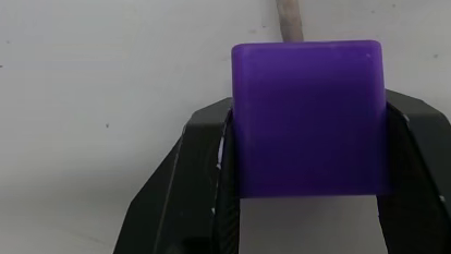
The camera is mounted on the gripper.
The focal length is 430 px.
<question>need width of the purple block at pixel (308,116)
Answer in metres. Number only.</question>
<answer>0.028</answer>
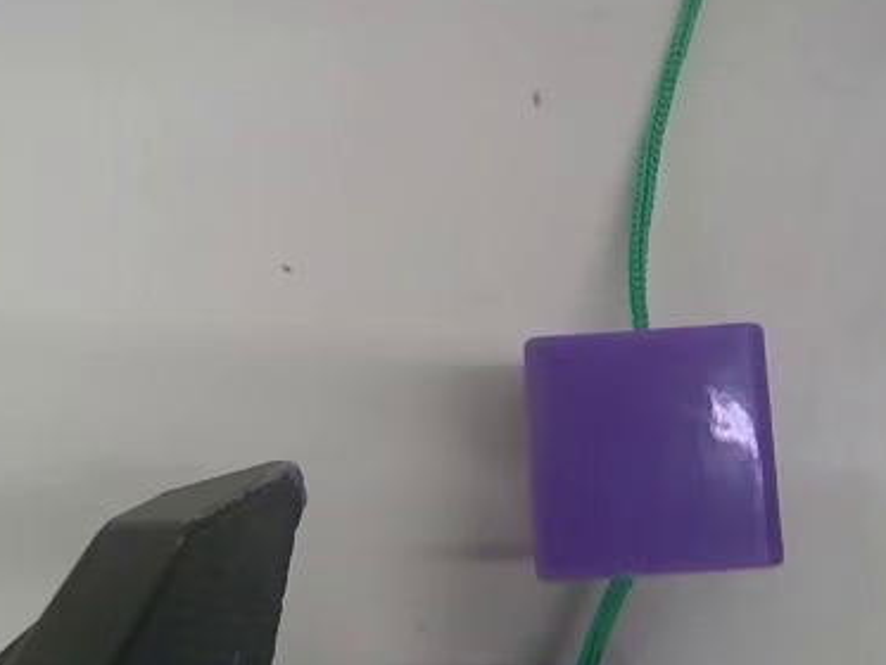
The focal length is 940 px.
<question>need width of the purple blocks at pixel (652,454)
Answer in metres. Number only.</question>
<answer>0.026</answer>
